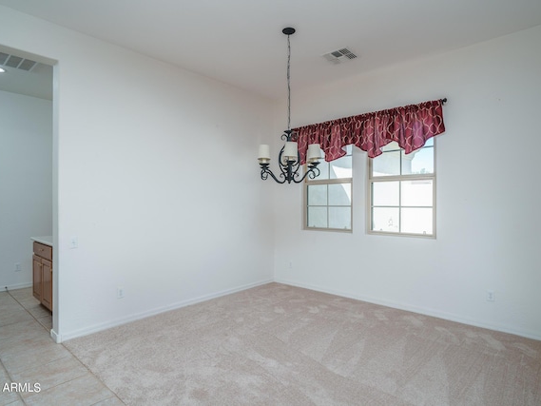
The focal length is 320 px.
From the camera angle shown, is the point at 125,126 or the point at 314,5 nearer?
the point at 314,5

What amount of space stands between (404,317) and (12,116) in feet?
20.3

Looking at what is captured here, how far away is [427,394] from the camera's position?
221 centimetres

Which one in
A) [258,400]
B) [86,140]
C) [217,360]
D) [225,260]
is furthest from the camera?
[225,260]

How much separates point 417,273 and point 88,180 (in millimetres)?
3813

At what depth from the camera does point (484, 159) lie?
3.39m

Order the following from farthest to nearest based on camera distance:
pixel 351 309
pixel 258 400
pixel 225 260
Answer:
pixel 225 260, pixel 351 309, pixel 258 400

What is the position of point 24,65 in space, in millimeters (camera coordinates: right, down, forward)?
(-2815, -1578, 3746)

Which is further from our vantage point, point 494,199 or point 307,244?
point 307,244

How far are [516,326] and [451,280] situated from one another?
0.70 metres

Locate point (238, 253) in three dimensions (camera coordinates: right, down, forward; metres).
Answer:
(-0.48, 0.75, 4.83)

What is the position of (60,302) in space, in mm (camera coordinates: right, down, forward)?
(-2011, 957, 3130)

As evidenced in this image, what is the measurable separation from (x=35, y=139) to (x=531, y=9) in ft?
21.4

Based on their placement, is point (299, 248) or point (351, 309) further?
point (299, 248)

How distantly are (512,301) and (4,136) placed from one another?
6942 mm

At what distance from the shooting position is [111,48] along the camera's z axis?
11.5ft

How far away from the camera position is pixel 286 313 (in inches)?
151

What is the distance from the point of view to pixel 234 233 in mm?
4781

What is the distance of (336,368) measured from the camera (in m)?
2.57

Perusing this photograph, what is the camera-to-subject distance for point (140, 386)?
2.35 meters

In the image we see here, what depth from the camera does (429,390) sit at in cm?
226

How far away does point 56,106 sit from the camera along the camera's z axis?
3.17 metres

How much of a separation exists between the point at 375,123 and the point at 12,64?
4.30m
